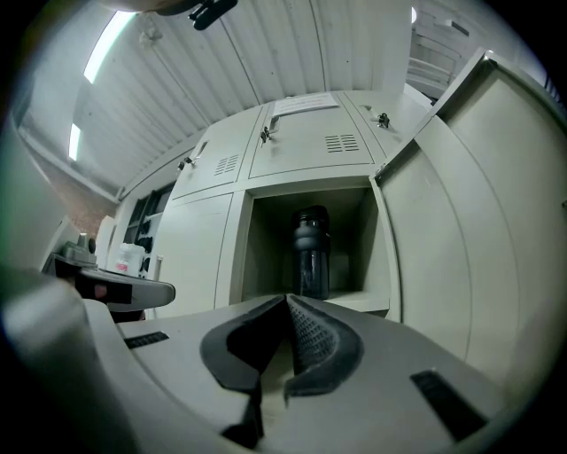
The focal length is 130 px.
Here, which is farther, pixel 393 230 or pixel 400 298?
pixel 393 230

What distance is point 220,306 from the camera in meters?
0.196

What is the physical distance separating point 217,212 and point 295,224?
17.4cm

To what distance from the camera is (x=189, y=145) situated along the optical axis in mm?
1483

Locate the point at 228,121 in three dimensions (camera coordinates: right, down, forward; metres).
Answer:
(-0.258, -0.476, 0.477)

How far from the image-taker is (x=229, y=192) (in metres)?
0.282

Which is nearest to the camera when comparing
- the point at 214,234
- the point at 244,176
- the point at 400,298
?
the point at 400,298

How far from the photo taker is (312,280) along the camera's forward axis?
0.245m

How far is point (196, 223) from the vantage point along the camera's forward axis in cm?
27.6

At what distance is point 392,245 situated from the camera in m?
0.162

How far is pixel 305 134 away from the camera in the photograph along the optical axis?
0.976 ft

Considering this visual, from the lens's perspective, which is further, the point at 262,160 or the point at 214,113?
the point at 214,113

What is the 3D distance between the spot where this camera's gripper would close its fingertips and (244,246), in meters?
0.159

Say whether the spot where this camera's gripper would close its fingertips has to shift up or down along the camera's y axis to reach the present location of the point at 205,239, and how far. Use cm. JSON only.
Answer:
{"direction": "up", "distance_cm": 2.8}

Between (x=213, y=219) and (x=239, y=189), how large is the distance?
8.5 centimetres

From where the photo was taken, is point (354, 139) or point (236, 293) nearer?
point (236, 293)

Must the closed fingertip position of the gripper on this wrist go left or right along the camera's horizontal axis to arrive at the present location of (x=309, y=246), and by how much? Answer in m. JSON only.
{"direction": "right", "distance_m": 0.054}

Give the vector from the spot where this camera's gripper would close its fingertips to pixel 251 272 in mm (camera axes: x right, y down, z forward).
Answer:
(-68, 44, 169)

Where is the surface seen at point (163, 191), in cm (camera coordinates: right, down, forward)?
(-246.2, -72.0, 209.1)

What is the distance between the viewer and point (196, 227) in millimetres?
272

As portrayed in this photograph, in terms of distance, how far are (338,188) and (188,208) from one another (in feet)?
1.203

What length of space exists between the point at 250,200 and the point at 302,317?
0.804 feet

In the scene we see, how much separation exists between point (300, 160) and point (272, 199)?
0.111 m

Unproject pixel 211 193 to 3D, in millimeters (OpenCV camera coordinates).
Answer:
(-184, -84, 299)

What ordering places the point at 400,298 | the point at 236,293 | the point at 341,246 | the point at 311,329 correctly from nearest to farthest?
1. the point at 311,329
2. the point at 400,298
3. the point at 236,293
4. the point at 341,246

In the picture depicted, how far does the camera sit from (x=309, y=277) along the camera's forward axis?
0.248 m

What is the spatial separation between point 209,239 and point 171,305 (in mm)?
184
